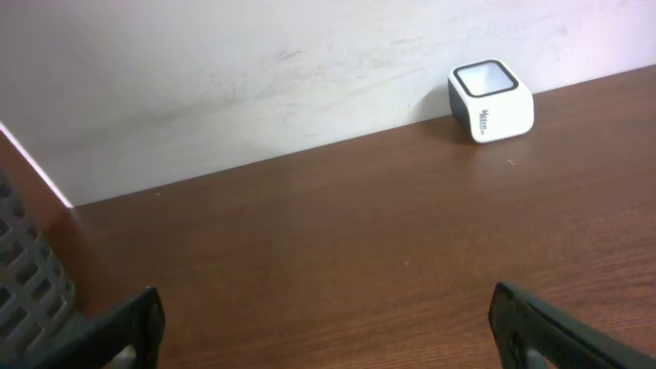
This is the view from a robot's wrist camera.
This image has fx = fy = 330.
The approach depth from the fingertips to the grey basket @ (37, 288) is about 6.5 in.
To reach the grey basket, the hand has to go left.
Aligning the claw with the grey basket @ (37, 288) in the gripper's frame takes 10.8 in left and 6.0 in down.
